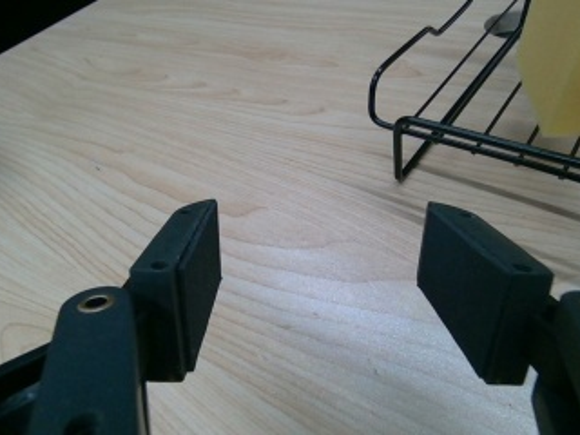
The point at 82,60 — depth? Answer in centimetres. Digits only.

42.6

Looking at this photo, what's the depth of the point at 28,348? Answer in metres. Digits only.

0.193

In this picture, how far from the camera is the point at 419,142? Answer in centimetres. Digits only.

23.6

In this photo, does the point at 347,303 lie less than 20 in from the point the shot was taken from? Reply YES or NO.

YES.

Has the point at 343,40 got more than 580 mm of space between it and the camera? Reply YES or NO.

NO.

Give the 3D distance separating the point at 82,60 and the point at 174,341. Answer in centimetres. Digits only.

45.1

